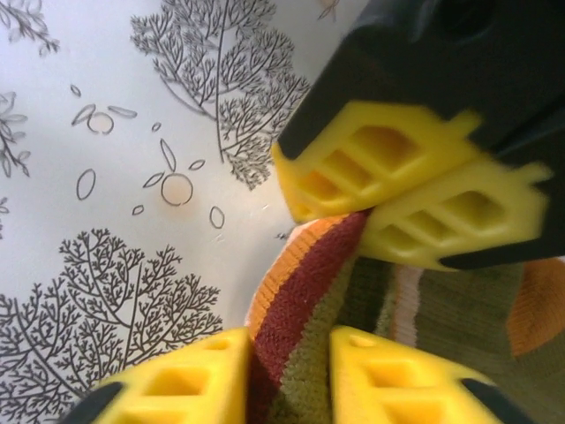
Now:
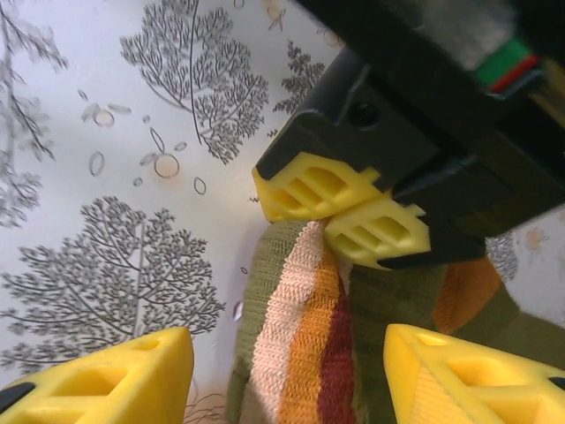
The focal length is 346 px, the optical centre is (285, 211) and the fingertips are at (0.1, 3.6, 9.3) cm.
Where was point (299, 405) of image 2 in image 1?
out of view
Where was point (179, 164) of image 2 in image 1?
[193, 188]
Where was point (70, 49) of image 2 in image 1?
[64, 30]
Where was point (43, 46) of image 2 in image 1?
[28, 23]
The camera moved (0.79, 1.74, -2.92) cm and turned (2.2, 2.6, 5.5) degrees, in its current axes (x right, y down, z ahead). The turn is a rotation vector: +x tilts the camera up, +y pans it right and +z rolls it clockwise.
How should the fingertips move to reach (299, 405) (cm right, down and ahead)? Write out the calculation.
Match in image 1: out of view, so can't triangulate
Depth by eye ≈ 9.2 cm
Right of the camera = (x - centre x) * depth / focal length = (299 - 285) * 9.2 / 346 = 0.4 cm
Down from the camera = (y - centre y) * depth / focal length = (405 - 211) * 9.2 / 346 = 5.2 cm
From the fingertips = (right, down, depth) - fingertips = (0.4, 5.2, 9.2) - (0.1, 3.6, 9.3) = (0.3, 1.6, -0.1) cm
Between the fingers? maybe
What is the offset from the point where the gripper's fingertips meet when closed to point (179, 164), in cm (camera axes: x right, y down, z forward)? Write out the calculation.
Match in image 1: (193, 188)
Lens distortion: small
Without the rotation = (193, 188) rotated by (-2.2, -2.6, -5.5) degrees = (175, 211)
Shift in y = 211 - 164 = 47 px
Pixels from centre = 211 - 211 = 0 px
Depth = (focal length * move down - pixels from centre * move ahead) / shift = (346 * 1.74 - 0 * (-2.92)) / 47 = (602.04 - 0) / 47 = 602.04 / 47 = 12.8 cm
Right of the camera = (x - centre x) * depth / focal length = (179 - 285) * 12.8 / 346 = -3.9 cm
Down from the camera = (y - centre y) * depth / focal length = (164 - 211) * 12.8 / 346 = -1.7 cm
From the fingertips = (right, down, depth) - fingertips = (-3.9, -1.7, 12.8) - (0.1, 3.6, 9.3) = (-4.0, -5.3, 3.5) cm
Between the fingers? no
